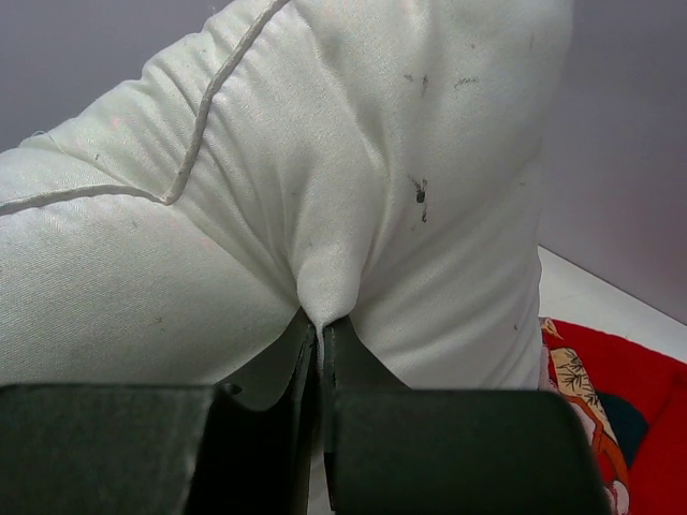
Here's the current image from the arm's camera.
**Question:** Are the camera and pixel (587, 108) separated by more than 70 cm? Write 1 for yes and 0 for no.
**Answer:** 0

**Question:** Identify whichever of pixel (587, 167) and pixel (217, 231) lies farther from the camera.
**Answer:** pixel (587, 167)

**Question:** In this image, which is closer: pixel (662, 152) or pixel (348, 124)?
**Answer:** pixel (348, 124)

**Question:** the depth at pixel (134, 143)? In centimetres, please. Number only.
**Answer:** 14

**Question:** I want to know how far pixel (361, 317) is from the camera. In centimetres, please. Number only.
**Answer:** 15

